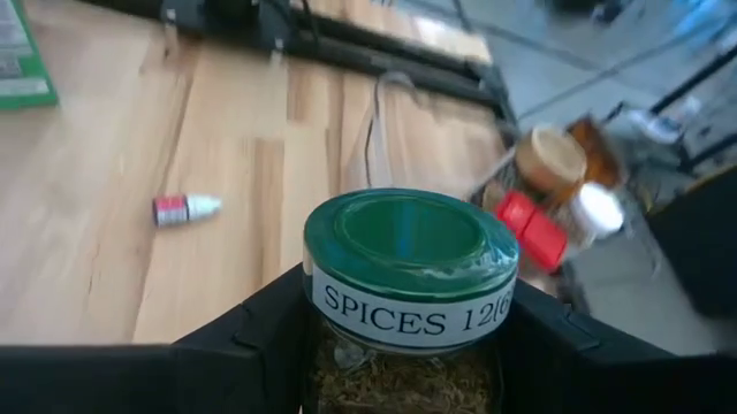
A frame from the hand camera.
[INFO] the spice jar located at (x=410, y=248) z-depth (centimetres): 7.4
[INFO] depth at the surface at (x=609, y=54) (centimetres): 329.6
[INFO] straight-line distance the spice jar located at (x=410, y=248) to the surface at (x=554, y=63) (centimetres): 324.4
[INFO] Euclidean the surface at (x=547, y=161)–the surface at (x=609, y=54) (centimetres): 384.2
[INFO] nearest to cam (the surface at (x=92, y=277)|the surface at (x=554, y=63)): surface at (x=92, y=277)
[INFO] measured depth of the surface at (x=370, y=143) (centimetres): 41.2
